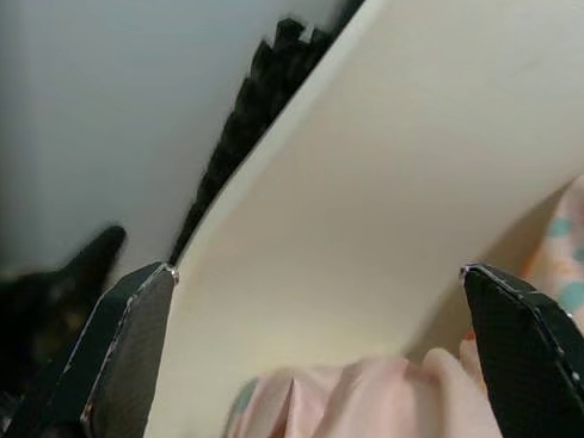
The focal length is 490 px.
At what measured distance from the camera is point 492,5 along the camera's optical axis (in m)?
0.341

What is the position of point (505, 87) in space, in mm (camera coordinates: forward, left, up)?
(361, -159, 98)

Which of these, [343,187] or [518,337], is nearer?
[518,337]

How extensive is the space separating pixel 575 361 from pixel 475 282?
0.036m

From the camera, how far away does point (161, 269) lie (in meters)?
0.101

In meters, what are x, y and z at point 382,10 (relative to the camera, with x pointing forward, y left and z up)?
(0.332, -0.062, 0.143)

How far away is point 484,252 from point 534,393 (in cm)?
33.0

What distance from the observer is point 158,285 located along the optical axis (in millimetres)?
98

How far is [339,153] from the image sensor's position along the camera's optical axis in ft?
1.155

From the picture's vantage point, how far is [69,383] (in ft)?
0.230

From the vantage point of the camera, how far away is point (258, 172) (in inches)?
13.77

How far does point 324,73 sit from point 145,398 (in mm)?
286

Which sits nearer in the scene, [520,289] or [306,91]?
[520,289]

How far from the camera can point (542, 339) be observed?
80 millimetres

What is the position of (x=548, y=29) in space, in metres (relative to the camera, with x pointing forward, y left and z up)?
(0.352, -0.187, 0.138)

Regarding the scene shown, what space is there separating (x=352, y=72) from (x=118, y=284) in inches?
11.19

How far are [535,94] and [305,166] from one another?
184 millimetres

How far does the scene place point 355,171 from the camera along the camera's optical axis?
0.357 meters

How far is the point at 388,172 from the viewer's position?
1.191 feet

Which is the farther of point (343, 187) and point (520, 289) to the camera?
point (343, 187)

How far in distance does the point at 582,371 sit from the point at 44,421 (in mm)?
78
